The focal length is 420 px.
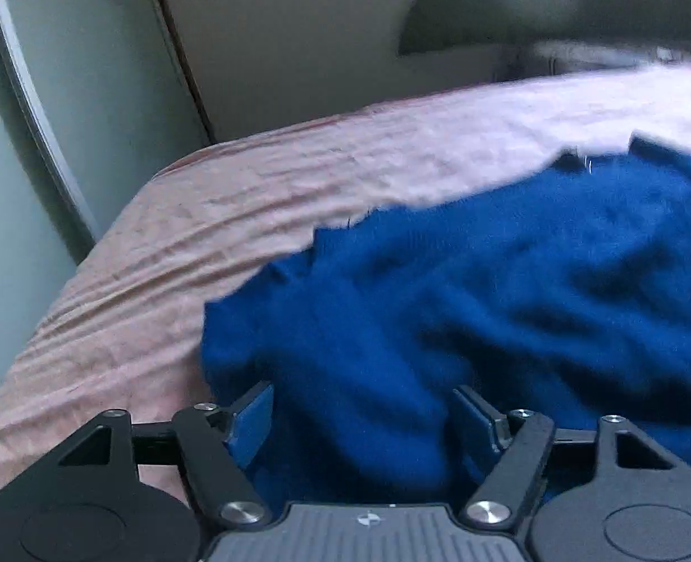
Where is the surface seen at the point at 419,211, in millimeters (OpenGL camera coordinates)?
(51, 49, -287)

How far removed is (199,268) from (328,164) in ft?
0.632

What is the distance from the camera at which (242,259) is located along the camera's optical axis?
316 millimetres

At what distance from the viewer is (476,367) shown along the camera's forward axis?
0.167 metres

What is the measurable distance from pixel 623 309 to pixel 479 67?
1357 mm

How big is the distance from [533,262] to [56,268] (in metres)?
0.839

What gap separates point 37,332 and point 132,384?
0.191 metres

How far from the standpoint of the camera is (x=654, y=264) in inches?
6.99

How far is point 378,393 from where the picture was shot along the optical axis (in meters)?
0.156

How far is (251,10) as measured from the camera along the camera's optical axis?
1173mm

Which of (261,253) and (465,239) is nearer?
(465,239)

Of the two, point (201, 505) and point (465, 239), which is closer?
point (201, 505)

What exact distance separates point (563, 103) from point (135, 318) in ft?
1.748

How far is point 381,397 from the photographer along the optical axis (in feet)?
0.508

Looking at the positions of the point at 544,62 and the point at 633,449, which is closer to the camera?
the point at 633,449

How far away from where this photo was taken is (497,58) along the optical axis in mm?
1224

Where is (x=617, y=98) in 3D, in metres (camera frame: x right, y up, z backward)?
(0.362, 0.250, -0.437)

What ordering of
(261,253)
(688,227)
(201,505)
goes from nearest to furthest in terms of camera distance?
(201,505), (688,227), (261,253)

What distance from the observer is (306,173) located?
0.438m

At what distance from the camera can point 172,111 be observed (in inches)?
47.26

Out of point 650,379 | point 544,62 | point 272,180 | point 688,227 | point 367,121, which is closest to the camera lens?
point 650,379

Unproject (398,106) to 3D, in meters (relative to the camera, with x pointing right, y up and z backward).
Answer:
(0.075, 0.257, -0.577)

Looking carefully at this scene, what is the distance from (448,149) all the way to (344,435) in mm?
333
